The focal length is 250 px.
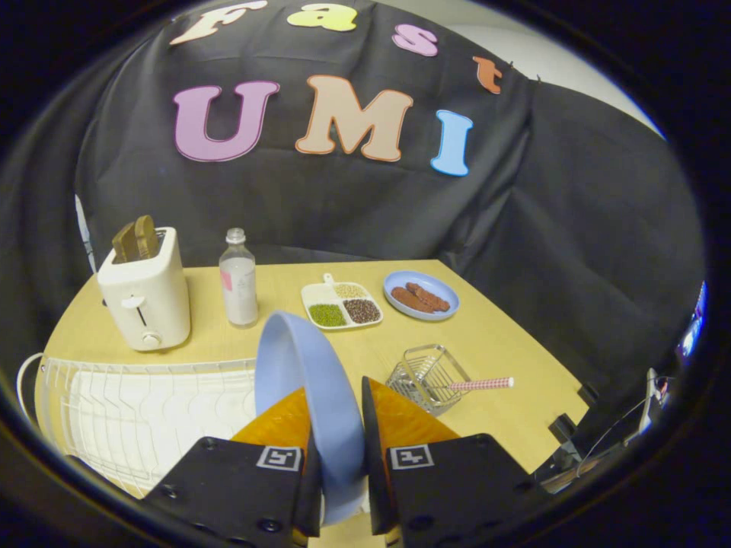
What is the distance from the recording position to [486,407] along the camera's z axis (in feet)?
1.07

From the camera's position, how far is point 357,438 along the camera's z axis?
0.08 metres

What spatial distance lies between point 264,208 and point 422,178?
1.808ft

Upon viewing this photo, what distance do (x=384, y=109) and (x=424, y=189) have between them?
36.3cm

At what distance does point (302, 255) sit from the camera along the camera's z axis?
0.85m

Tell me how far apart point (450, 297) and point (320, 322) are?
35.9 centimetres

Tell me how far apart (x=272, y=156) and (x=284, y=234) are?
297 millimetres

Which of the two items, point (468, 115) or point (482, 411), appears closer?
point (482, 411)

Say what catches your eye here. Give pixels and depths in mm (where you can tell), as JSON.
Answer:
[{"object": "white wire dish rack", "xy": [144, 412]}, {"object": "pink-handled spoon", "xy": [481, 383], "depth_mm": 247}, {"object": "small wire basket", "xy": [427, 377]}, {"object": "round pale-blue plate", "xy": [304, 380]}]

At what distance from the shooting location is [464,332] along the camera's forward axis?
20.84 inches

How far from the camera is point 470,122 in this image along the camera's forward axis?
2.370 ft

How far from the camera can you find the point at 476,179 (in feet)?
2.76

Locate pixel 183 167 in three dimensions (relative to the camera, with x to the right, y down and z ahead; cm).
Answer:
(-52.4, -37.5, 52.4)

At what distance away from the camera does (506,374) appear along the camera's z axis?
0.41m

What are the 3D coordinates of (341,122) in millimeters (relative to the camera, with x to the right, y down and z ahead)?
(-62, -526, 621)

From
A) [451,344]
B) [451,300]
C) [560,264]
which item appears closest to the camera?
[451,344]

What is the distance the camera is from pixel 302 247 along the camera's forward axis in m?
0.83

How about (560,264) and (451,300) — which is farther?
(560,264)
